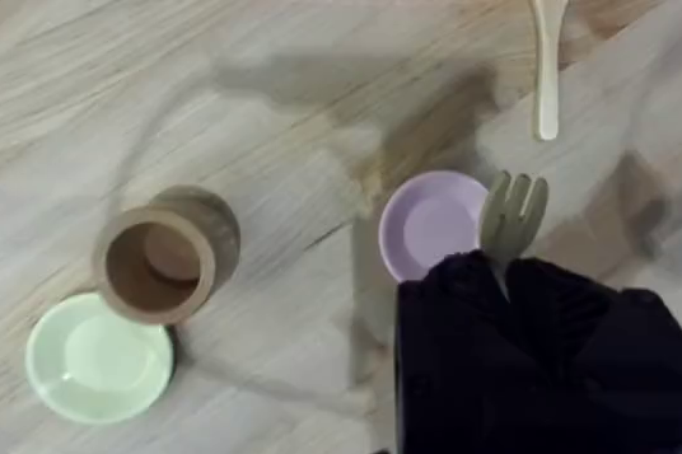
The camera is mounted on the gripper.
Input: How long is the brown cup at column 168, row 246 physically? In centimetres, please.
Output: 8.0 centimetres.
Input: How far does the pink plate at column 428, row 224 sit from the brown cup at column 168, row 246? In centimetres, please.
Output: 15.5 centimetres.
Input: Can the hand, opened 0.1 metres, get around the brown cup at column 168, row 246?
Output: Yes.
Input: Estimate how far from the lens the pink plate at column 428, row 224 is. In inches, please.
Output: 11.5 inches.
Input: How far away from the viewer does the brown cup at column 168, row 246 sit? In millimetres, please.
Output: 268 millimetres.
